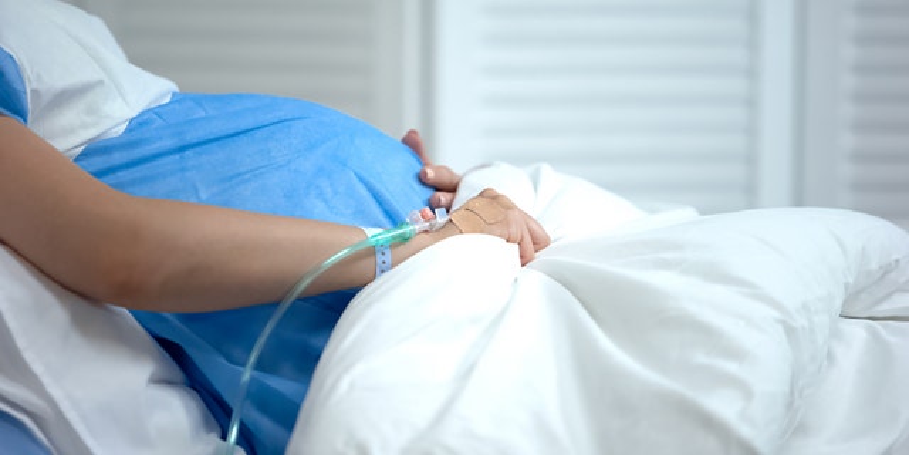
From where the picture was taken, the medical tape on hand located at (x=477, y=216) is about 90.2 centimeters away.
